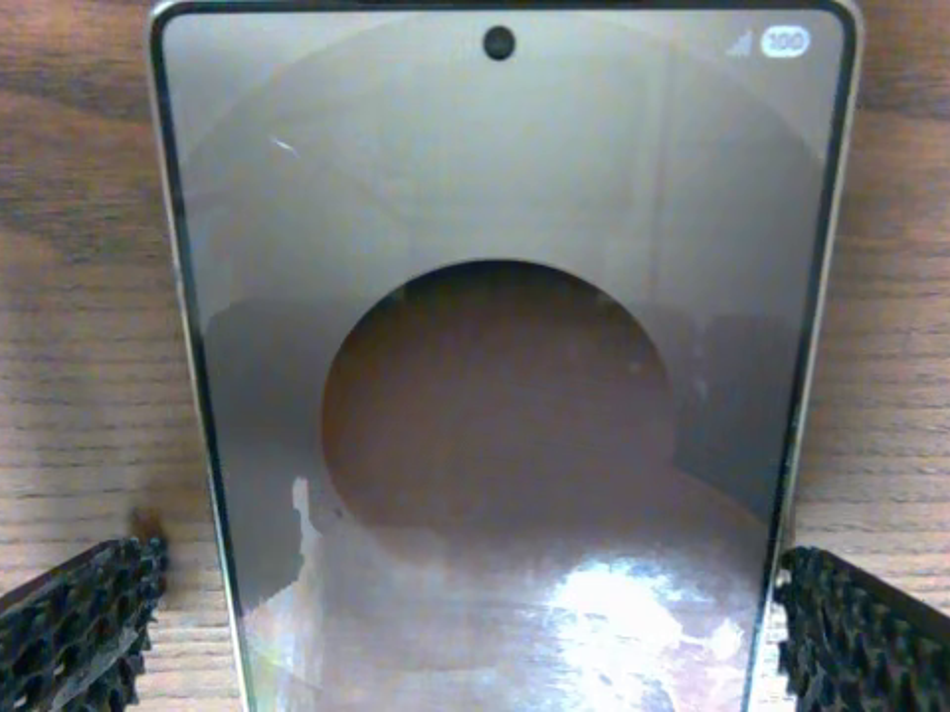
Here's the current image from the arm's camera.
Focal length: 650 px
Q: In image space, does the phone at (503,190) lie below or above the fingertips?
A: above
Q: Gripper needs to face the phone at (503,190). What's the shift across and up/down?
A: 0.3 cm to the right; 5.7 cm up
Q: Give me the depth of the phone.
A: 7.3 cm
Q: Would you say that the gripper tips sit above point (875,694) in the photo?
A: yes
